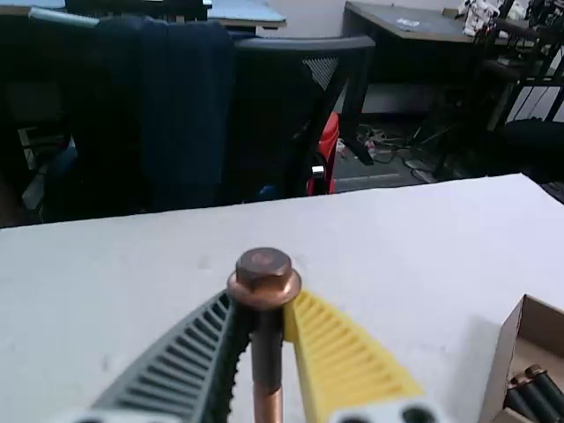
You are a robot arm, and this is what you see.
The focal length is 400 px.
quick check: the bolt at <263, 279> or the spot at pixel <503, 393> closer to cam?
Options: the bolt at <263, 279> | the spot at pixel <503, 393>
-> the bolt at <263, 279>
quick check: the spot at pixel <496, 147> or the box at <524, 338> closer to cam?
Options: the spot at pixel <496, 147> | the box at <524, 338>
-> the box at <524, 338>
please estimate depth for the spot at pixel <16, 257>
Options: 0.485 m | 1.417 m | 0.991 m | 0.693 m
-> 0.485 m
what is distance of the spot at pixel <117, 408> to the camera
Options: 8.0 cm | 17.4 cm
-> 8.0 cm
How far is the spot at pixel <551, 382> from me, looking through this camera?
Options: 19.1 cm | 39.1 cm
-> 39.1 cm
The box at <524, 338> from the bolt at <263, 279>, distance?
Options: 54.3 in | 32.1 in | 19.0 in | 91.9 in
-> 19.0 in
